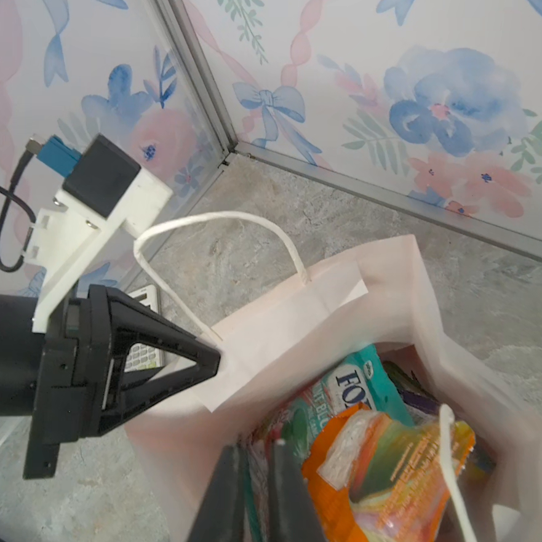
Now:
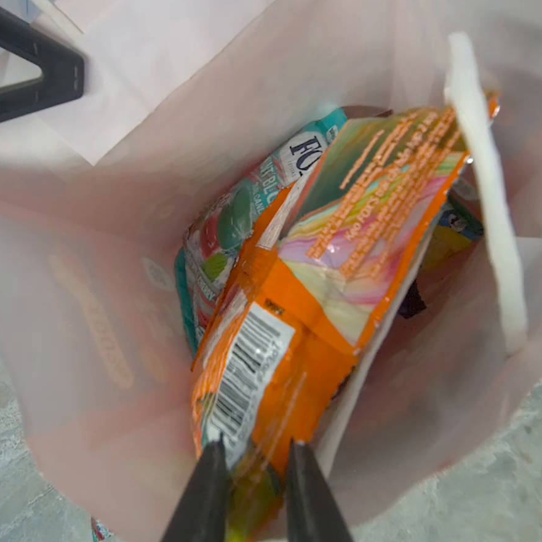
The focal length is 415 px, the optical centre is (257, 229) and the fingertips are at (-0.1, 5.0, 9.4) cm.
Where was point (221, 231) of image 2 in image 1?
[283, 447]
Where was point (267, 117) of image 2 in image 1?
[321, 358]
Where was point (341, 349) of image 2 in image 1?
out of view
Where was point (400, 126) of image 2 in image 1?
[422, 442]
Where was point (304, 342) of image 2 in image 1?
out of view
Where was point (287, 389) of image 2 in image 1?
out of view
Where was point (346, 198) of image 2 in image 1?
[394, 488]
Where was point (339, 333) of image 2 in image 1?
out of view
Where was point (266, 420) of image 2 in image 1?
out of view
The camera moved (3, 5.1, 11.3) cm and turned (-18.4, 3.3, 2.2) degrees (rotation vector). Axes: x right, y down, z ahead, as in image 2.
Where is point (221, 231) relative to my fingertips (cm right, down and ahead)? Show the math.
Same point in image 1: (283, 447)
Lens distortion: small, but non-square pixels can throw off triangulation
Depth by eye ≈ 26.7 cm
Right of the camera = (x − centre x) × depth ÷ focal length = (221 − 257) × 26.7 ÷ 415 = -2.3 cm
Down from the camera = (y − centre y) × depth ÷ focal length = (231 − 229) × 26.7 ÷ 415 = 0.1 cm
Offset = (right, down, depth) − fingertips = (-2.3, 0.1, 26.7) − (-0.1, 5.0, 9.4) = (-2.2, -4.9, 17.3) cm
Would the fingertips close on that exact spot? no
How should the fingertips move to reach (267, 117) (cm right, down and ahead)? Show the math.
Same point in image 1: (321, 358)
Lens distortion: small, but non-square pixels can throw off triangulation
Depth by eye ≈ 24.1 cm
Right of the camera ≈ 0.6 cm
Down from the camera ≈ -6.1 cm
Offset = (right, down, depth) − fingertips = (0.6, -6.1, 24.1) − (-0.1, 5.0, 9.4) = (0.7, -11.1, 14.7) cm
Would the fingertips close on that exact spot? no
